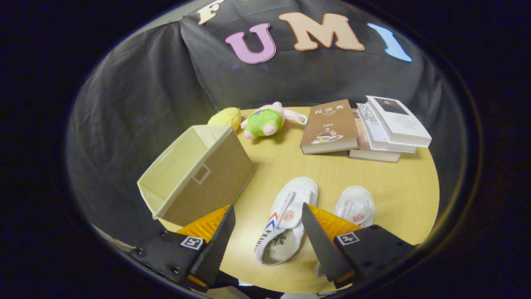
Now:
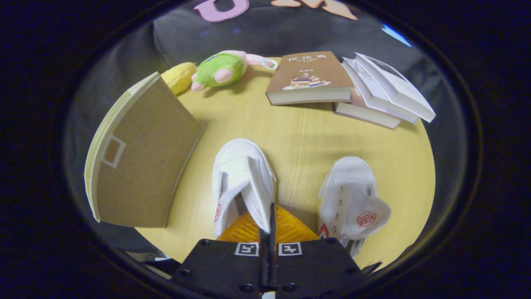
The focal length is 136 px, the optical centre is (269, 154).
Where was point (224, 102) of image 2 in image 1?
[269, 149]
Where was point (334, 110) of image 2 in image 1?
[348, 155]
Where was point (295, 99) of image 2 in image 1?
[320, 150]
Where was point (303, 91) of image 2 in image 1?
[325, 144]
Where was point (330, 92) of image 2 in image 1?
[344, 143]
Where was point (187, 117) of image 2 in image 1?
[246, 160]
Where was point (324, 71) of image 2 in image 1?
[340, 125]
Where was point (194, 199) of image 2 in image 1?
[244, 216]
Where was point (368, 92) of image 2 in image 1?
[371, 138]
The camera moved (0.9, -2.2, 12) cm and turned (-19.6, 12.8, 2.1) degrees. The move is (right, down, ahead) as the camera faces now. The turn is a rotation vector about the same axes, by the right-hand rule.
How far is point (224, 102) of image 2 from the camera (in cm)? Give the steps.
Same point in image 1: (269, 149)
Lens distortion: too large to triangulate
Depth by eye ≈ 30.6 cm
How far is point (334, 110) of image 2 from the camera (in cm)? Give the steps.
Same point in image 1: (348, 155)
Lens distortion: too large to triangulate
Depth by eye ≈ 25.7 cm
